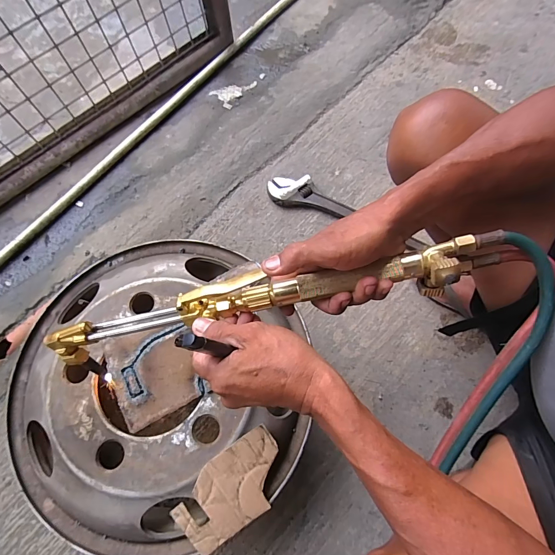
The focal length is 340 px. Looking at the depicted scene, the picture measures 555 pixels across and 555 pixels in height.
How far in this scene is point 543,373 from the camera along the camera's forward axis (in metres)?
0.349

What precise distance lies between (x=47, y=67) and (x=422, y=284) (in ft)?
3.713

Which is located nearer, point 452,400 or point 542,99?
point 542,99

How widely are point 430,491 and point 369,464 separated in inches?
1.81

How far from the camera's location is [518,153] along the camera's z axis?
31.2 cm

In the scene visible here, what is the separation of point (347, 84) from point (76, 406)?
94.1cm

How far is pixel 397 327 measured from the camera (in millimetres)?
671

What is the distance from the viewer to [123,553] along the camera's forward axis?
407 millimetres

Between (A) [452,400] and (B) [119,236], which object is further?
(B) [119,236]

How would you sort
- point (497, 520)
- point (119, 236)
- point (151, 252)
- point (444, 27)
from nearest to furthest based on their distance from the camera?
point (497, 520) → point (151, 252) → point (119, 236) → point (444, 27)

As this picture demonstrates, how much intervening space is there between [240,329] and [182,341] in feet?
0.171

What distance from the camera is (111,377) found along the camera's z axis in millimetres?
445

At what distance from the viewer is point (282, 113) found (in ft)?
2.847

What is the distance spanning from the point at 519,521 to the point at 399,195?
12.33 inches

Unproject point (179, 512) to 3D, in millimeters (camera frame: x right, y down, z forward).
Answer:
(-116, 278, 391)

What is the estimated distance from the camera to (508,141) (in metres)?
0.312

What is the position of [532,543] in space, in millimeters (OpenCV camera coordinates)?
(175, 183, 224)

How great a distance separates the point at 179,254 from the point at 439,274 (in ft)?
1.290

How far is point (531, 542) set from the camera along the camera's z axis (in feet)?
0.735

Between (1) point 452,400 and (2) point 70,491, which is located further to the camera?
(1) point 452,400

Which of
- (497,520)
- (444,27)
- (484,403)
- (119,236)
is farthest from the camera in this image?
(444,27)

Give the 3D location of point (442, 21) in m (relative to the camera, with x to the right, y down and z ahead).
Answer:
(0.478, -0.738, 1.021)

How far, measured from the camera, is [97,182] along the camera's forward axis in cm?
81.7
